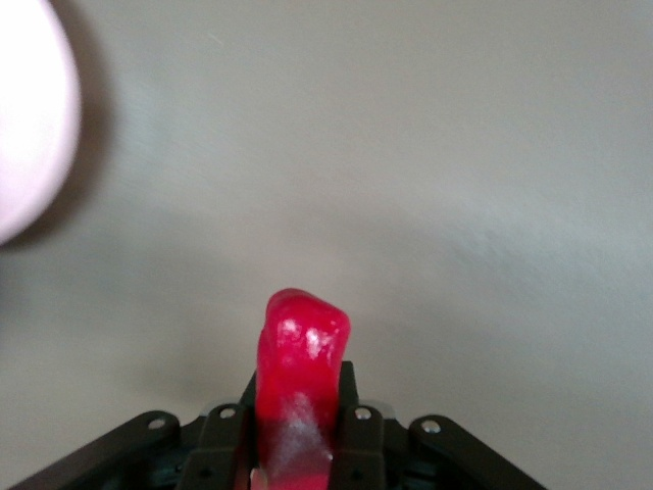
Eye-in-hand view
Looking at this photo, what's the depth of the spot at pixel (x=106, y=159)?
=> About 0.249 m.
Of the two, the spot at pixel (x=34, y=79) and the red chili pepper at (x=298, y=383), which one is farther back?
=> The spot at pixel (x=34, y=79).
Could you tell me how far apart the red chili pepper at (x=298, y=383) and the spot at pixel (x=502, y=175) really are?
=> About 0.217 m.
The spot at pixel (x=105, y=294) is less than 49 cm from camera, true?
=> Yes.
